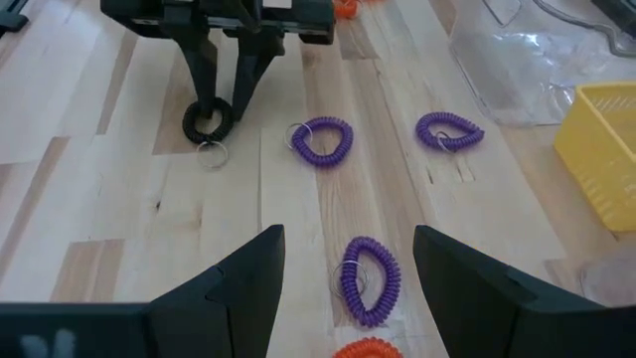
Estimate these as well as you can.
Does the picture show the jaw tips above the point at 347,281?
yes
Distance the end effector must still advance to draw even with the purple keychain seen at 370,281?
7.9 cm
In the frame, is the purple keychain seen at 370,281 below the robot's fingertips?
yes
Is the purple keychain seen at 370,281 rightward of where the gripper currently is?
yes
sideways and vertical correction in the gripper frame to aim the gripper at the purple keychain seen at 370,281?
right by 2.3 cm; down by 8.1 cm
